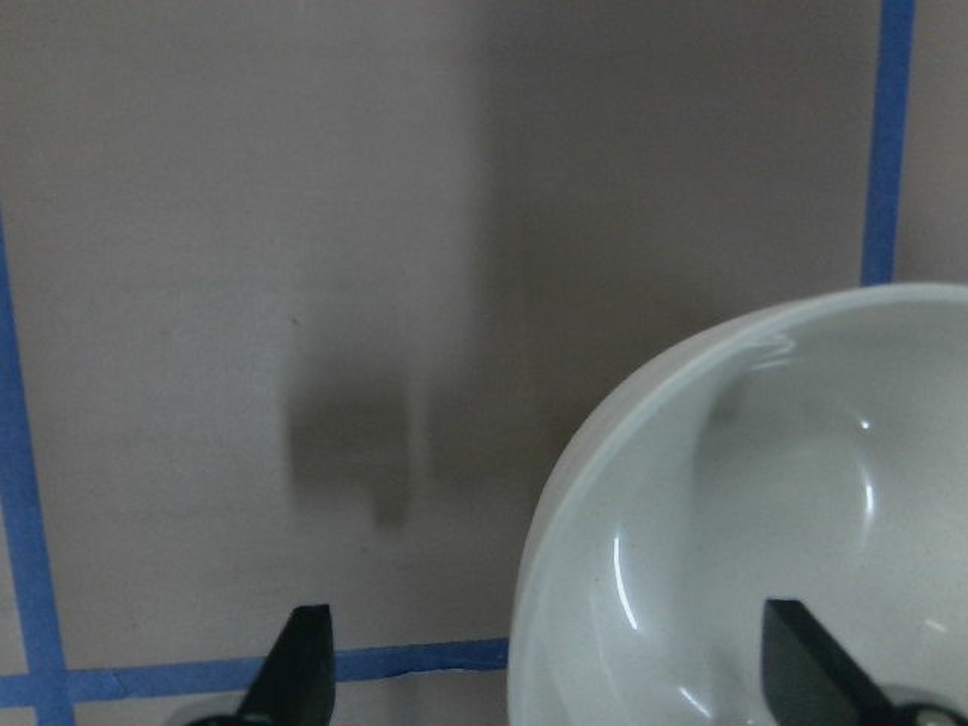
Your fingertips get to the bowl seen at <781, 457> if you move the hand 0.07 m to the right, 0.03 m up and 0.05 m forward.
